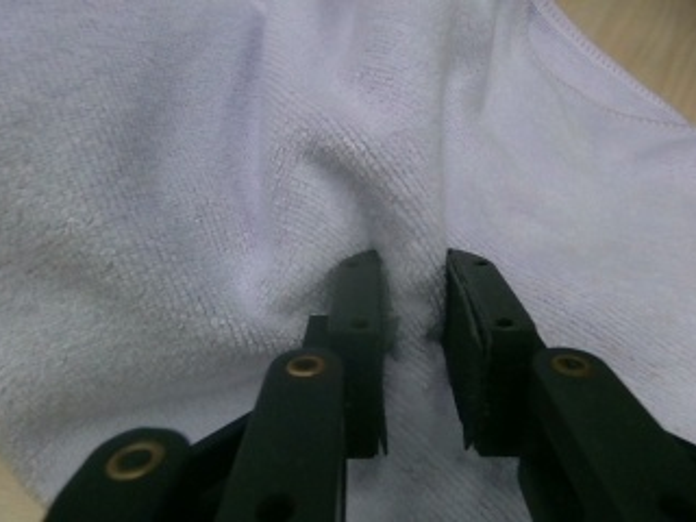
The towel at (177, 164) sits 133 millimetres from the camera.
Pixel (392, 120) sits 105 millimetres from the camera.
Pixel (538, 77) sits 193 millimetres from the camera.
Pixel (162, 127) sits 138 millimetres from the camera.
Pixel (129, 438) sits 62 millimetres from the camera.
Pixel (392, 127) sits 104 millimetres from the camera.
